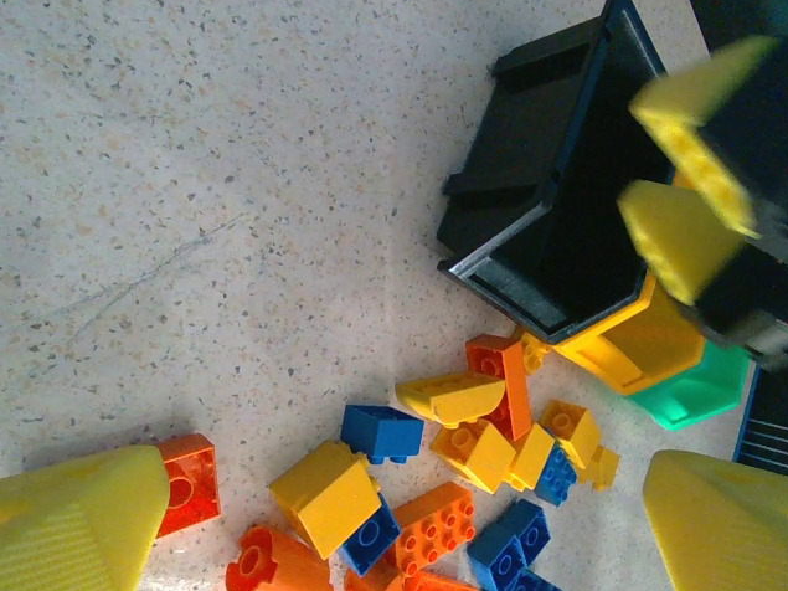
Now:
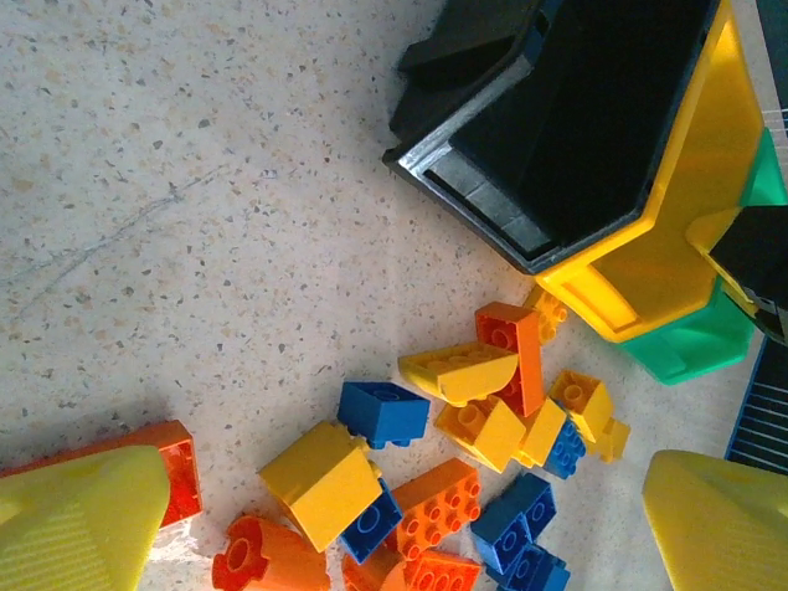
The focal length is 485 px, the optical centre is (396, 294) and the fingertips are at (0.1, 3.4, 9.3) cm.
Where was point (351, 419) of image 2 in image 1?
[353, 438]
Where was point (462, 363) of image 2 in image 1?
[453, 388]
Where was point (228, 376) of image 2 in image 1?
[244, 396]
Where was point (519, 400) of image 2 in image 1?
[508, 424]
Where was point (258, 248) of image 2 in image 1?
[272, 284]
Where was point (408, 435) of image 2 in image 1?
[405, 452]
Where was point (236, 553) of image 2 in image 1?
[248, 559]
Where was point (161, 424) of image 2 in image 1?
[185, 437]
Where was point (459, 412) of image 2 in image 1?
[453, 436]
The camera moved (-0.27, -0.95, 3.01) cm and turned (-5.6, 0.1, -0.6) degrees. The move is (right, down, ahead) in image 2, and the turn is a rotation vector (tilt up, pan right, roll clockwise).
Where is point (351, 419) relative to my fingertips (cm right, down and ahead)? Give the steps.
Match in image 1: (353, 438)
Lens distortion: small
With the camera's turn undone = (353, 438) rotated by (5.6, -0.1, 0.6) degrees = (352, 387)
Disparity in y = 387 - 419 = -32 px
Pixels from centre = 387 - 294 = 93 px
Depth = (focal length · move down - pixels from centre · move ahead) / disparity = (485 · (-0.95) - 93 · 3.01) / (-32) = (-460.75 - 279.93) / (-32) = -740.68 / (-32) = 23.1 cm
Right of the camera = (x - centre x) · depth / focal length = (351 - 396) · 23.1 / 485 = -2.1 cm
Down from the camera = (y - centre y) · depth / focal length = (419 - 294) · 23.1 / 485 = 6.0 cm
Offset = (right, down, depth) - fingertips = (-2.1, 6.0, 23.1) - (0.1, 3.4, 9.3) = (-2.2, 2.6, 13.8) cm
Would closing now pinch that exact spot? no
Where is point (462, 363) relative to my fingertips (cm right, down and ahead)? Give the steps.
Match in image 1: (453, 388)
Lens distortion: small
With the camera's turn undone = (453, 388) rotated by (5.6, -0.1, 0.6) degrees = (451, 340)
Disparity in y = 340 - 363 = -23 px
Pixels from centre = 340 - 294 = 46 px
Depth = (focal length · move down - pixels from centre · move ahead) / disparity = (485 · (-0.95) - 46 · 3.01) / (-23) = (-460.75 - 138.46) / (-23) = -599.21 / (-23) = 26.1 cm
Right of the camera = (x - centre x) · depth / focal length = (462 - 396) · 26.1 / 485 = 3.6 cm
Down from the camera = (y - centre y) · depth / focal length = (363 - 294) · 26.1 / 485 = 3.7 cm
Offset = (right, down, depth) - fingertips = (3.6, 3.7, 26.1) - (0.1, 3.4, 9.3) = (3.5, 0.3, 16.8) cm
Would closing now pinch that exact spot? no
